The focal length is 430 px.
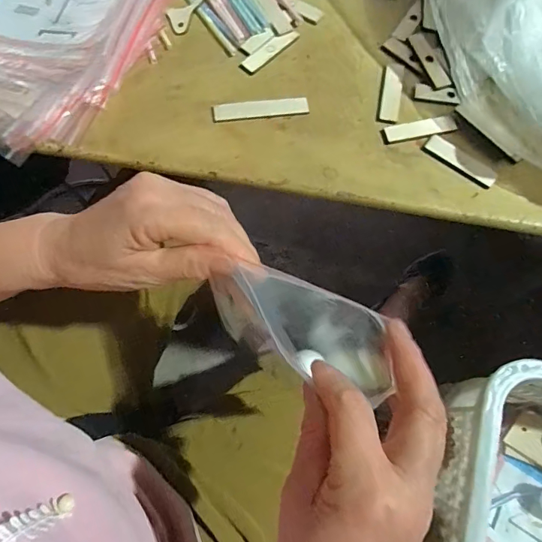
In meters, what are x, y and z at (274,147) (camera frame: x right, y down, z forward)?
(0.003, -0.102, 0.351)

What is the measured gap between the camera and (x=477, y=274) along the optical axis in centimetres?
93.2

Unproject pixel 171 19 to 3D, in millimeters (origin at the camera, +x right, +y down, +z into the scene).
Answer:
(-91, -229, 391)

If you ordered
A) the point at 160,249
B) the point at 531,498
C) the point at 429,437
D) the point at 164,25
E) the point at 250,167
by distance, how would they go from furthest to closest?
the point at 531,498
the point at 164,25
the point at 250,167
the point at 160,249
the point at 429,437

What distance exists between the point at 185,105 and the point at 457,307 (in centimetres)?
79.6

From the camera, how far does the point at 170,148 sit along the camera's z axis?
348 millimetres

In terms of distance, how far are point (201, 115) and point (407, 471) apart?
0.990 feet

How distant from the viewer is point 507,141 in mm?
339

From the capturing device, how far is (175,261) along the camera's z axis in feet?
0.82

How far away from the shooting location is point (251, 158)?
1.149 ft

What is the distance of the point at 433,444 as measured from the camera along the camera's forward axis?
20.1 cm

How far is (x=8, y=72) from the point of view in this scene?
0.37 meters

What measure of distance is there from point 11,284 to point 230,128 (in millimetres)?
202

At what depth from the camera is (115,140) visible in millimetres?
355

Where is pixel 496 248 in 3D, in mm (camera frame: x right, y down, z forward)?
(478, -47, 906)

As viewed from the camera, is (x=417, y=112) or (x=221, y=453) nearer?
(x=417, y=112)

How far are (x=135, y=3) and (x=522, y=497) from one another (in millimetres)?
615

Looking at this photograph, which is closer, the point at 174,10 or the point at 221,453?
the point at 174,10

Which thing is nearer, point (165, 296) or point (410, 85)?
point (410, 85)

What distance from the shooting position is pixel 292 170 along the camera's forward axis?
0.34 m

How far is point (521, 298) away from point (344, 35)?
28.52 inches

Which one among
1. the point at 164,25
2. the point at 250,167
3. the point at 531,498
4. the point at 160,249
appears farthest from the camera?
the point at 531,498

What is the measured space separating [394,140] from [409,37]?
0.358 feet
